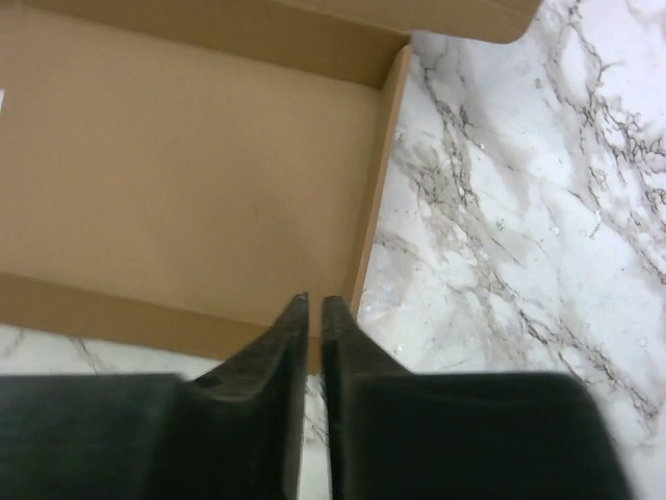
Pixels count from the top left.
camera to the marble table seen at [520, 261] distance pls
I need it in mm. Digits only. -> 289
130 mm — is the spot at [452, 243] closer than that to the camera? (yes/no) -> no
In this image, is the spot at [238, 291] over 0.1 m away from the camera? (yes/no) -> yes
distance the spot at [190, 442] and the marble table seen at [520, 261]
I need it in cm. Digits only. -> 29.5
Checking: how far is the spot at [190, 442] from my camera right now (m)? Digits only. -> 0.032
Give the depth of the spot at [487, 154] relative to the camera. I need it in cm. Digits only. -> 29.0
